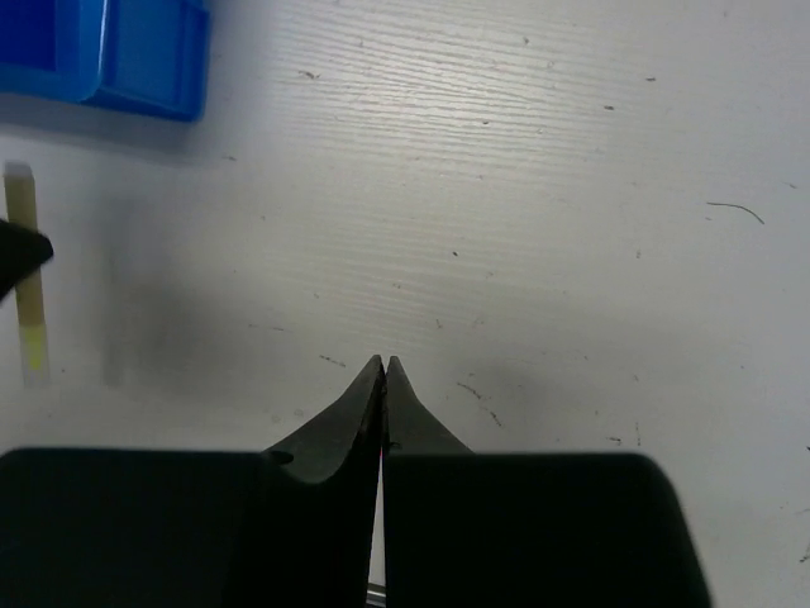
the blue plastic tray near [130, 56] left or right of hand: left
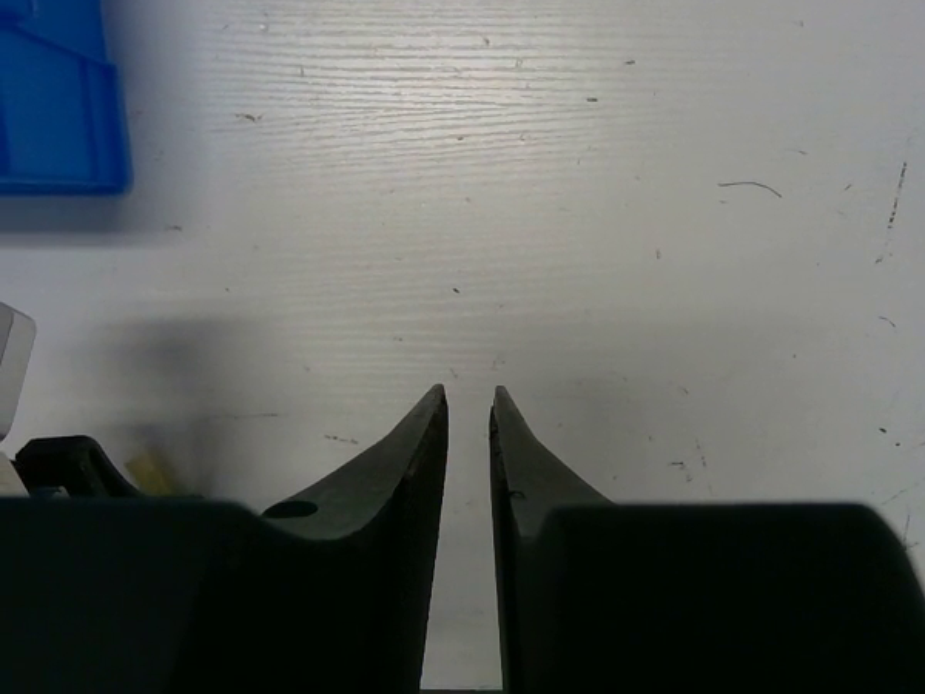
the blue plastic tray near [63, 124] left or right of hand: left
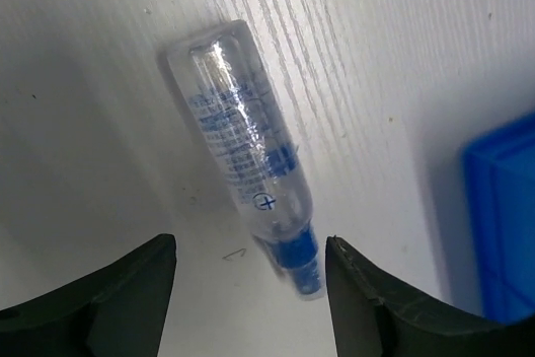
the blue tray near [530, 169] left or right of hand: right
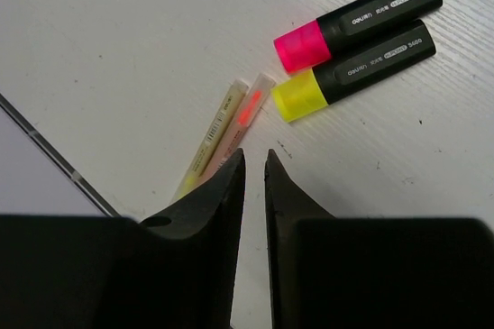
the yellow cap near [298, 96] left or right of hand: right
